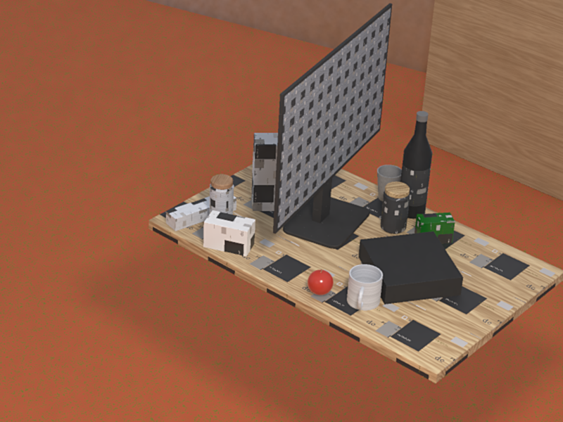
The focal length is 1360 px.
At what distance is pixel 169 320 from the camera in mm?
4707

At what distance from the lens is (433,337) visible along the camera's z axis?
3.211m

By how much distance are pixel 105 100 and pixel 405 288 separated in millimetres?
3042

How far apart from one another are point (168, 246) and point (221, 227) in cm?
167.8

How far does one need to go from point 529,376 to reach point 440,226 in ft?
3.968

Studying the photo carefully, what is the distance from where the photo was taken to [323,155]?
344.2 cm

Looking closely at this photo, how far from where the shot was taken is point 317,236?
11.613ft

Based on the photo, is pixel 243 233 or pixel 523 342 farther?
pixel 523 342

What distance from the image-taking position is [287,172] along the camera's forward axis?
326.3 centimetres

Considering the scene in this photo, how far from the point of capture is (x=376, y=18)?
3.500 meters

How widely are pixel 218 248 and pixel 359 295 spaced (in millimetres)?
439

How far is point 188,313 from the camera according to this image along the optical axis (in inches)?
186.89

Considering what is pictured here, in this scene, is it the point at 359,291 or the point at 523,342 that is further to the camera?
the point at 523,342

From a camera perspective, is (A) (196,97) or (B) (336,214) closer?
(B) (336,214)

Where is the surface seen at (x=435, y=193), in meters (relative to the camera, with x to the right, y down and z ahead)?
(0.626, -0.073, 5.514)

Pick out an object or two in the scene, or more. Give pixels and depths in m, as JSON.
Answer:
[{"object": "box", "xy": [436, 225], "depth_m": 3.521}]

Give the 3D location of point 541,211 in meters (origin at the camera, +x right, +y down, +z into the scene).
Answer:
(1.042, 0.001, 5.431)

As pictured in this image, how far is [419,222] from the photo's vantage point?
3528 mm
